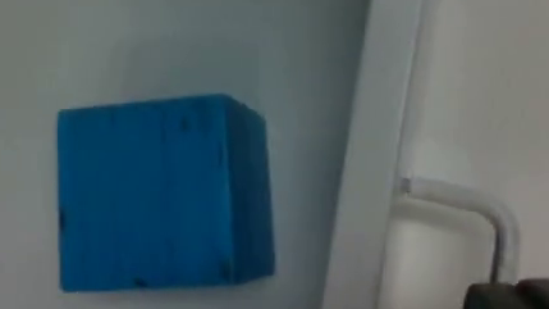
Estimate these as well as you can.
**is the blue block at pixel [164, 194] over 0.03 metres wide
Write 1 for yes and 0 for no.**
1

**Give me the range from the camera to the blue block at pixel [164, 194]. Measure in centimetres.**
The z-distance from the camera to the blue block at pixel [164, 194] is 21.6 centimetres.

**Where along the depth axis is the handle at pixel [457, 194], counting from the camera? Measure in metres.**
The estimated depth of the handle at pixel [457, 194] from the camera is 0.238 metres.

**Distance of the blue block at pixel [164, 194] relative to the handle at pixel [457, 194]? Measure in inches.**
The handle at pixel [457, 194] and the blue block at pixel [164, 194] are 3.5 inches apart.

